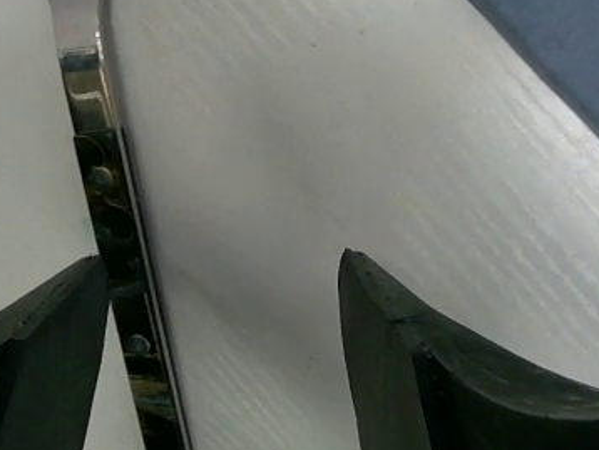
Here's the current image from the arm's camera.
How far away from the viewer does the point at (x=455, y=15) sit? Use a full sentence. The range from the camera to the point at (x=455, y=15) is 15.1 cm.
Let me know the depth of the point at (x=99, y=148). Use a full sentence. The point at (x=99, y=148) is at a depth of 16.1 cm.
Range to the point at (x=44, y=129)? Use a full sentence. The point at (x=44, y=129) sits 17.0 cm from the camera.
